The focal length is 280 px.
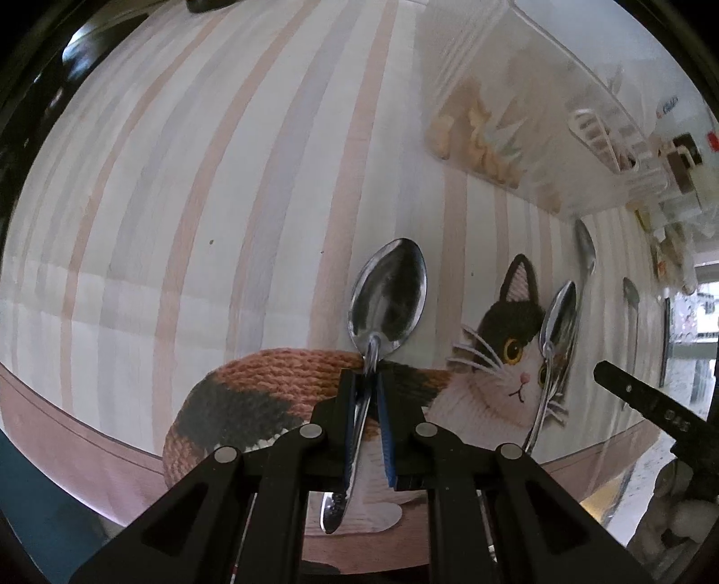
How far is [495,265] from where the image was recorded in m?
0.147

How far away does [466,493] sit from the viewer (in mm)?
53

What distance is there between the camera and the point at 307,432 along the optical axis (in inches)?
3.01

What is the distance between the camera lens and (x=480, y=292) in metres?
0.143

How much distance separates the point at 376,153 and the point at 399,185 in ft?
0.074

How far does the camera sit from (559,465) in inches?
6.09

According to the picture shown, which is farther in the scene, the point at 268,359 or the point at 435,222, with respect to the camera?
the point at 435,222

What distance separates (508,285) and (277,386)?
13.9cm

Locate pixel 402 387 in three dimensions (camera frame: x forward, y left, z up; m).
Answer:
(0.129, -0.019, -0.040)

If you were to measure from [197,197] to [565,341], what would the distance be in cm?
24.8

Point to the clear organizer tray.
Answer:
[539,135]

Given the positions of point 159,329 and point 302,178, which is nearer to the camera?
point 159,329

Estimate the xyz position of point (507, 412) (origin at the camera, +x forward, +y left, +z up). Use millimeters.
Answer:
(143, -88, -65)

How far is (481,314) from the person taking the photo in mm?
142

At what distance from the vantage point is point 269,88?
12.4 centimetres

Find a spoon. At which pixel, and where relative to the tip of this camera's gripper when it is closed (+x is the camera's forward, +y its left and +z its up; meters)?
[387, 306], offset (-0.005, -0.011, 0.035)

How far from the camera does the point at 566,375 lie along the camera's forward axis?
0.158 meters

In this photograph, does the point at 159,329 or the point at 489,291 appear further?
the point at 489,291

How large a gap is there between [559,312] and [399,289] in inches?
4.96
